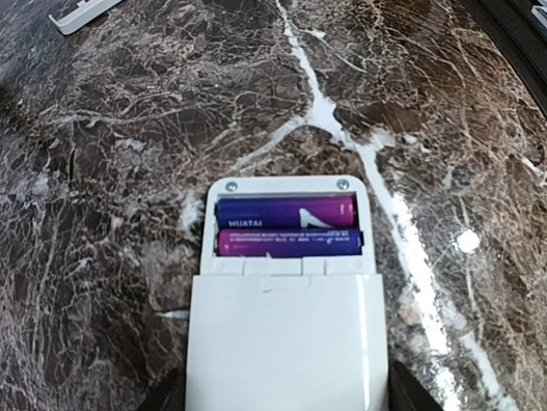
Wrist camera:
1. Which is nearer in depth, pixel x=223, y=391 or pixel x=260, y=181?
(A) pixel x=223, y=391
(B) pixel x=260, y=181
A
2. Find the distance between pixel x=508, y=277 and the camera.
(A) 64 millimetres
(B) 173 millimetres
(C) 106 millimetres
C
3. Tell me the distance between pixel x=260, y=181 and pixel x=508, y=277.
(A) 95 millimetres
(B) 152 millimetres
A
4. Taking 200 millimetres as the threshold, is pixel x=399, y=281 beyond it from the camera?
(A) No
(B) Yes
A
